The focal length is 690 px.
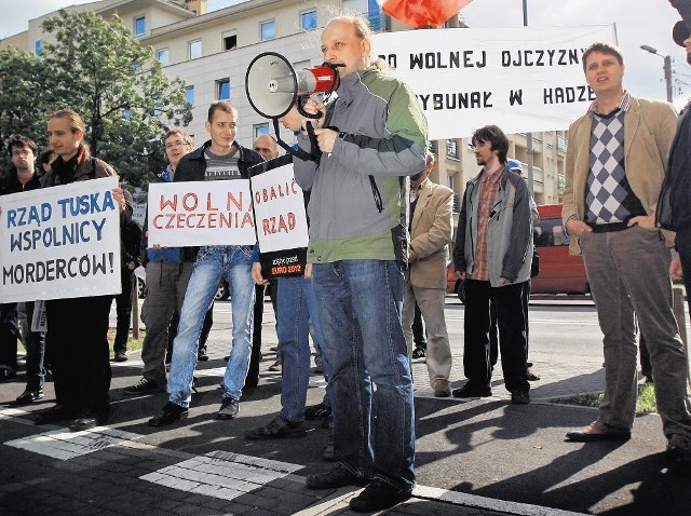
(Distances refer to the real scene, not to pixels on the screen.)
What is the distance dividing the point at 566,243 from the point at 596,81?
1538cm

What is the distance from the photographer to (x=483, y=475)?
134 inches

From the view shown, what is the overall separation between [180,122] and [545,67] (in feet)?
111

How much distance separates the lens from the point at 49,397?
5.85m

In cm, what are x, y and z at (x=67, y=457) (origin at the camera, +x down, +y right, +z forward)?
(116, -161, 402)

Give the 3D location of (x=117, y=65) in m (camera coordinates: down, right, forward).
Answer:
(-9.11, -10.80, 32.72)

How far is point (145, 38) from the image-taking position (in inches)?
1853

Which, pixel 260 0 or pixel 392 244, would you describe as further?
pixel 260 0

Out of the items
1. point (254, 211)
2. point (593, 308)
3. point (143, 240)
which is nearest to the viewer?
point (254, 211)

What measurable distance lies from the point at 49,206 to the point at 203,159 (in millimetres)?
1251

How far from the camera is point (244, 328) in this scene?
514 centimetres

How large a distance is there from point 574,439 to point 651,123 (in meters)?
1.85

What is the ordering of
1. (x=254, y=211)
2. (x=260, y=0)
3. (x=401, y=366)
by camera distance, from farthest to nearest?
(x=260, y=0) > (x=254, y=211) > (x=401, y=366)

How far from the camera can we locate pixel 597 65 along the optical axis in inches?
159

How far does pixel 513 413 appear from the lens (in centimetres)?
477

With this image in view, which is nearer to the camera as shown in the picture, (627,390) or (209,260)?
(627,390)

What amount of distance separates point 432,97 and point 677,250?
8.56ft

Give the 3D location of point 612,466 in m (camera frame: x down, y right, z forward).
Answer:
(1.05, 1.35, 3.49)

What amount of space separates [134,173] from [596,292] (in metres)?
30.3

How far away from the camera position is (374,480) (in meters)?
3.03

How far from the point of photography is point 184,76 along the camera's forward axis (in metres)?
45.3

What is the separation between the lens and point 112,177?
5074mm
